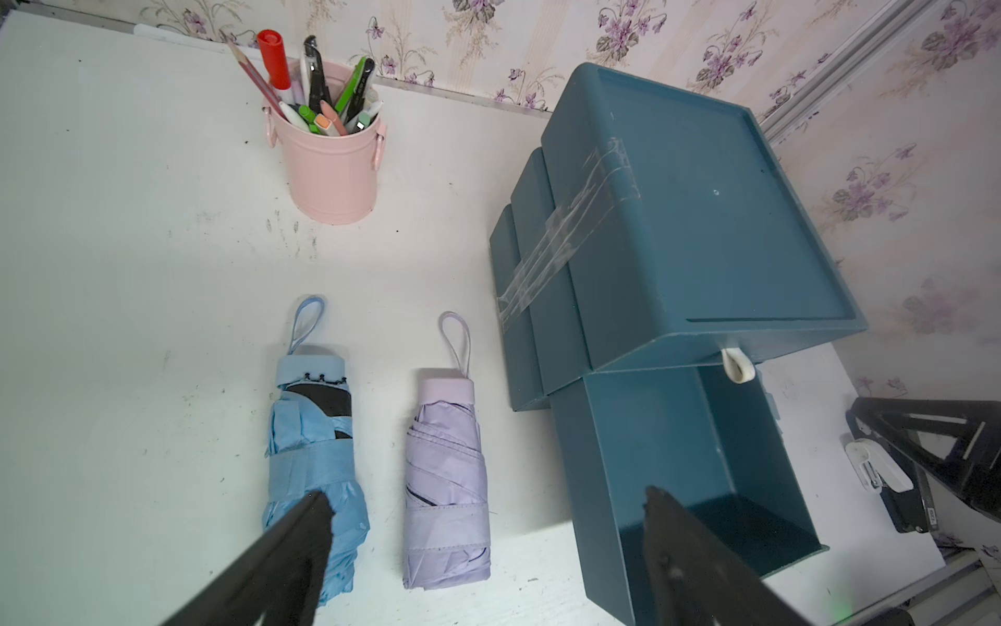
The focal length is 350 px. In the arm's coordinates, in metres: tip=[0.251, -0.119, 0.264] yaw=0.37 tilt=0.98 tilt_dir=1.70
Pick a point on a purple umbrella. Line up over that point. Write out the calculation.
Purple umbrella: at (447, 488)
Going straight down, the gripper lands at: (398, 500)
Gap right in the image ≈ 0.036 m
Gap up in the image ≈ 0.009 m
Image right, in the arm's axes = (cos(yaw), sin(yaw)) = (cos(0.37), sin(0.37)) = (0.932, 0.362)
Image up, in the arm's axes = (-sin(yaw), cos(yaw)) = (-0.362, 0.932)
Move = gap right × image right + gap up × image up = 0.036 × (0.932, 0.362) + 0.009 × (-0.362, 0.932) = (0.030, 0.021) m
New position = tip + move = (0.251, -0.119) + (0.030, 0.021) = (0.281, -0.098) m
Length of the move = √(0.030² + 0.021²) = 0.037 m
Lined up already (within 0.02 m)? 0.037 ≥ 0.02, so no
